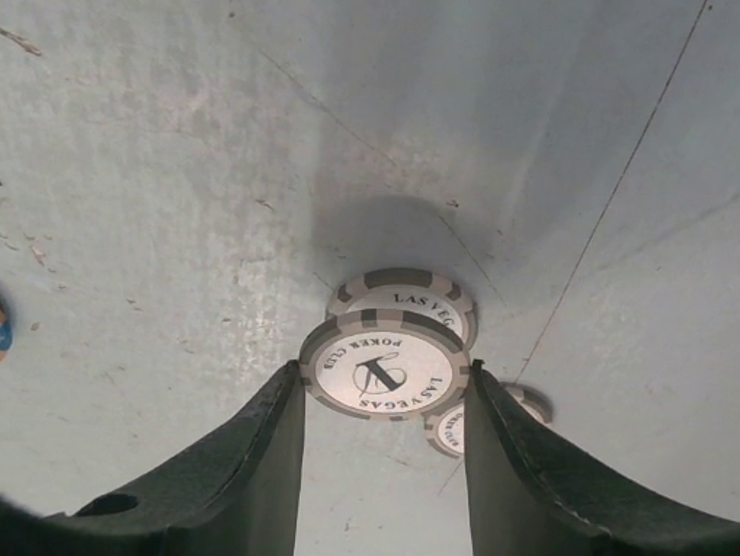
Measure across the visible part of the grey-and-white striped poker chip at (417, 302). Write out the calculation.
Real span: about 3.5 cm
Opposite edges: (341, 285), (475, 316)
Span in pixels = sqrt((475 - 341)^2 + (316 - 285)^2) = 138 px
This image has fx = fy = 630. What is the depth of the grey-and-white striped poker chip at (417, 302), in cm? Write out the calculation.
Depth = focal length * real span / span in pixels = 630 * 3.5 / 138 = 16.0 cm
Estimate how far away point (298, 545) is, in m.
0.274
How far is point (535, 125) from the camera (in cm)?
12.4
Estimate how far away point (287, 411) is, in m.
0.114
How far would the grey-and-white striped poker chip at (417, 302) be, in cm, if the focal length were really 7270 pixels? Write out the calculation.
Depth = focal length * real span / span in pixels = 7270 * 3.5 / 138 = 184.4 cm
